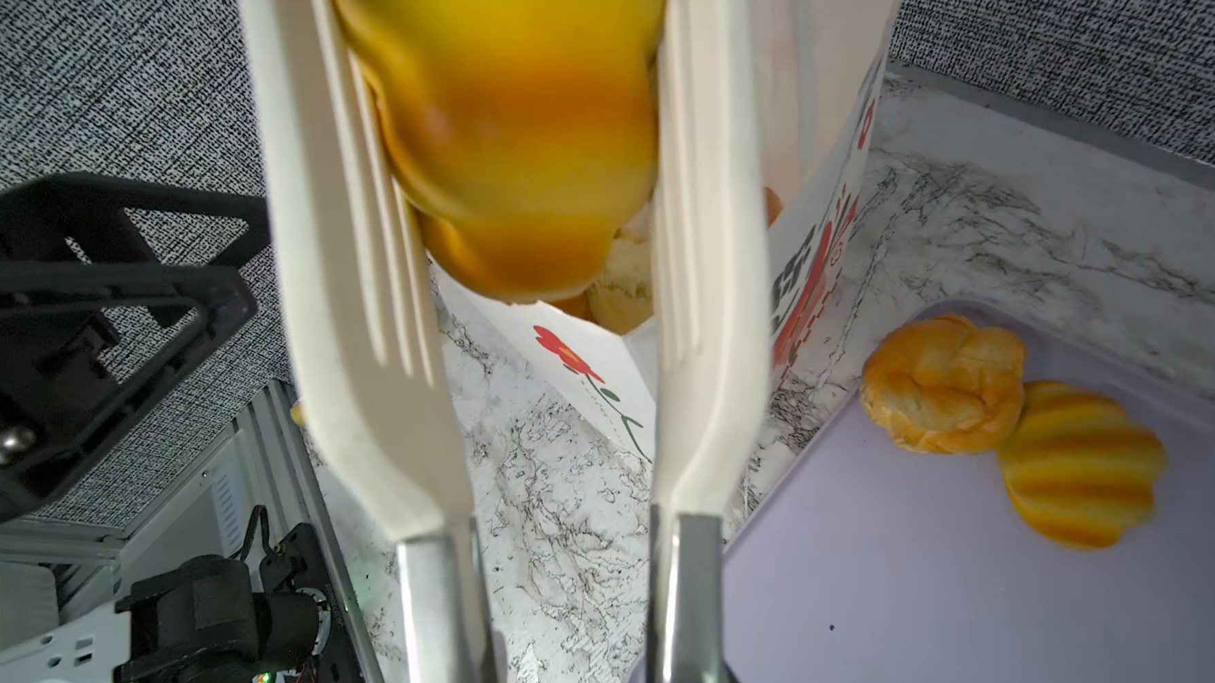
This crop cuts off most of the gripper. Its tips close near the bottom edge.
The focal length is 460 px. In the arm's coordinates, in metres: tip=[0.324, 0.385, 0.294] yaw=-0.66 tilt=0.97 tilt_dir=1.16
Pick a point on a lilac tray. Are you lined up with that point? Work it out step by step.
Lilac tray: at (958, 662)
Spot straight below the gripper: (586, 646)
Gap right in the image ≈ 0.139 m
Gap up in the image ≈ -0.013 m
Image right, in the arm's axes = (cos(yaw), sin(yaw)) = (cos(-0.66), sin(-0.66)) = (0.790, -0.613)
Image up, in the arm's axes = (-sin(yaw), cos(yaw)) = (0.613, 0.790)
Move = gap right · image right + gap up · image up = 0.139 · (0.790, -0.613) + (-0.013) · (0.613, 0.790) = (0.102, -0.095) m
Goal = tip + move = (0.324, 0.385) + (0.102, -0.095) = (0.426, 0.290) m
Distance to move = √(0.102² + (-0.095)²) = 0.139 m
Lined up (within 0.02 m)? 0.139 ≥ 0.02, so no
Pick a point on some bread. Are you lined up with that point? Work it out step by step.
Bread: at (944, 372)
Spot straight below the gripper: (586, 646)
Gap right in the image ≈ 0.160 m
Gap up in the image ≈ 0.139 m
Image right, in the arm's axes = (cos(yaw), sin(yaw)) = (cos(-0.66), sin(-0.66)) = (0.790, -0.613)
Image up, in the arm's axes = (-sin(yaw), cos(yaw)) = (0.613, 0.790)
Move = gap right · image right + gap up · image up = 0.160 · (0.790, -0.613) + 0.139 · (0.613, 0.790) = (0.212, 0.012) m
Goal = tip + move = (0.324, 0.385) + (0.212, 0.012) = (0.536, 0.397) m
Distance to move = √(0.212² + 0.012²) = 0.212 m
Lined up (within 0.02 m)? 0.212 ≥ 0.02, so no
